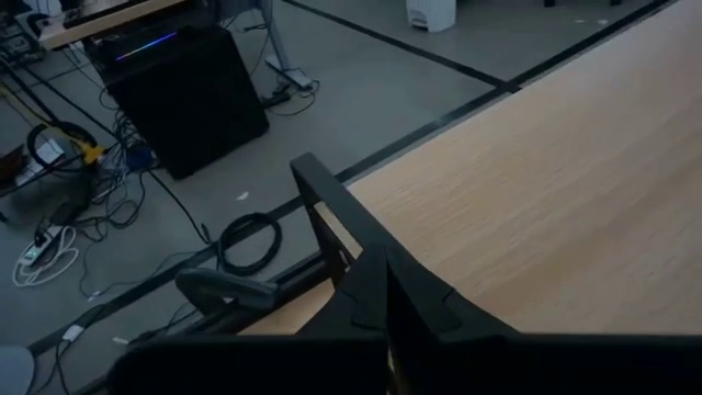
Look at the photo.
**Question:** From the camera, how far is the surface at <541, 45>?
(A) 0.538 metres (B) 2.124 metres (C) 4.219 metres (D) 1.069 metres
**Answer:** B

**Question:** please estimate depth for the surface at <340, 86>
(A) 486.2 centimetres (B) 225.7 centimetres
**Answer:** B

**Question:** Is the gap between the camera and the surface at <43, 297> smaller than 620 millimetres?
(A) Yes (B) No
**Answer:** B

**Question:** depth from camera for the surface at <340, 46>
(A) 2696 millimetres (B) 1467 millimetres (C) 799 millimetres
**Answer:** A

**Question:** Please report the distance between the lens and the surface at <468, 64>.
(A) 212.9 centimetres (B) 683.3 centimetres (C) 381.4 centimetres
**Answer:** A

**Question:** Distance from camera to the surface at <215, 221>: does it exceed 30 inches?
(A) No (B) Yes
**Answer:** B

